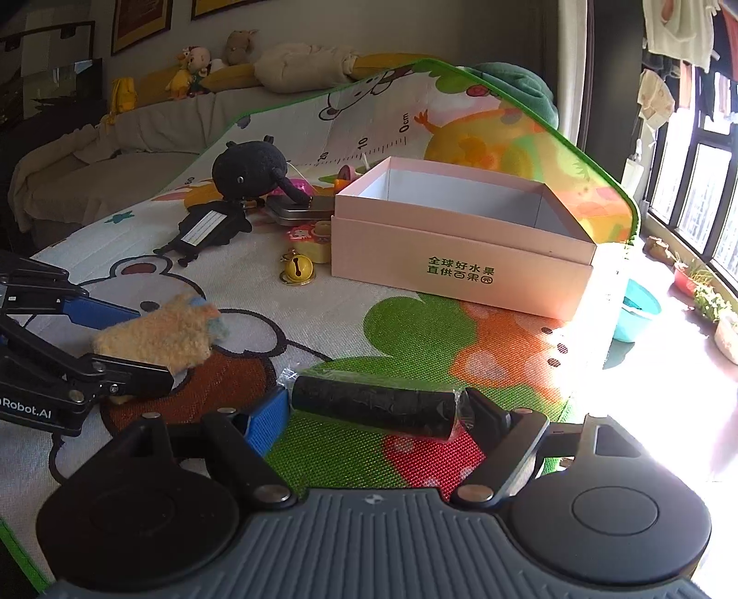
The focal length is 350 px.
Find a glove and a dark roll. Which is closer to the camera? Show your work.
Glove: pixel (157, 334), depth ≈ 16.7 cm
Dark roll: pixel (374, 406), depth ≈ 12.5 cm
Comparison: 12.5 < 16.7
Answer: dark roll
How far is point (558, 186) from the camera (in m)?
0.412
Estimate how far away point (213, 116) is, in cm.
124.4
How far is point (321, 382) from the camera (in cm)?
13.3
